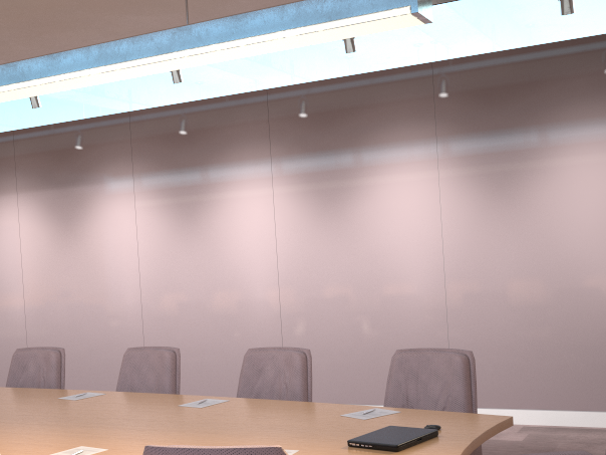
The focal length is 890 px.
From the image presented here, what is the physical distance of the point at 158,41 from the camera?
3.95 meters

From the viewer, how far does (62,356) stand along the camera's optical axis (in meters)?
6.05

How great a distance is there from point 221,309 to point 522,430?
117 inches

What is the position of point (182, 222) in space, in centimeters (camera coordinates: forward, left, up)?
(869, 119, 5)

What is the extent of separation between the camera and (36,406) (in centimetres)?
483

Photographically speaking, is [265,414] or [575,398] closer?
[265,414]

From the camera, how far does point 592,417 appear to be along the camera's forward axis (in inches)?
281

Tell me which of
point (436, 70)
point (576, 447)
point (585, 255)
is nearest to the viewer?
point (576, 447)

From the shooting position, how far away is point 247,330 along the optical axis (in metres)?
8.40

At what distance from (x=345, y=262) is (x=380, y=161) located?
0.94 m

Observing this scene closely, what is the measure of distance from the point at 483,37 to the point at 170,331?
400 cm

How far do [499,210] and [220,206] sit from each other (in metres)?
2.62

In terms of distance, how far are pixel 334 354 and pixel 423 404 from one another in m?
3.30

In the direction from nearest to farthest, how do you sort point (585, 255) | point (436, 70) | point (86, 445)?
point (86, 445) < point (585, 255) < point (436, 70)

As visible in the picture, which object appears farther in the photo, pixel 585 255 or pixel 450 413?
pixel 585 255

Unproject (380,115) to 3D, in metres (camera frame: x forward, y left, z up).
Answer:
(7.85, -0.67, 0.97)

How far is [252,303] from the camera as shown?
8.37m

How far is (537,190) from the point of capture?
7.32 meters

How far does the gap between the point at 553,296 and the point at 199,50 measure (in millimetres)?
4393

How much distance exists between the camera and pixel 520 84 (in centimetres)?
738

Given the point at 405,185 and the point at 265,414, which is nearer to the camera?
the point at 265,414

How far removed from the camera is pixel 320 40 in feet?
12.4

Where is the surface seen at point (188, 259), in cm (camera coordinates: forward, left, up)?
(866, 113, -31)
